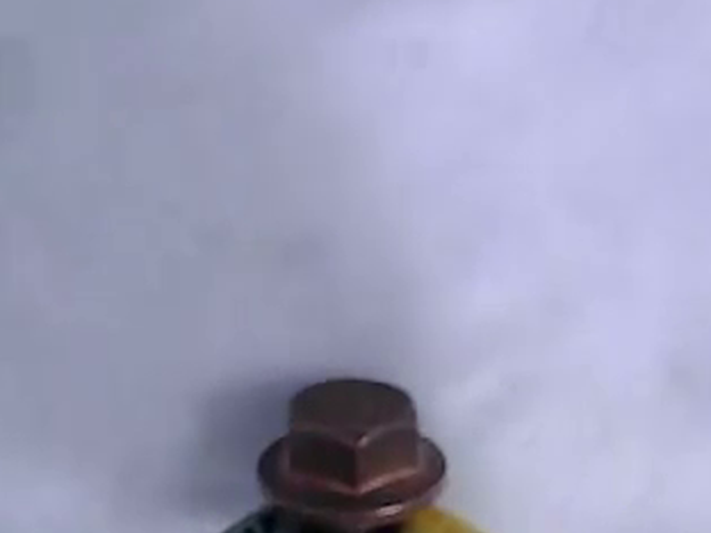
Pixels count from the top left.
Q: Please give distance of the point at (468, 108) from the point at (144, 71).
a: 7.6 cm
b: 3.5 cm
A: b
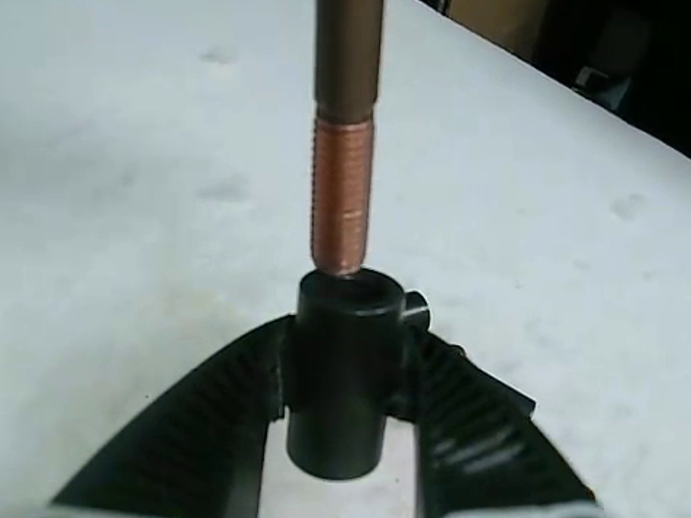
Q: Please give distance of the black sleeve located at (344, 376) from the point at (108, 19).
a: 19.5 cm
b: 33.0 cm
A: b
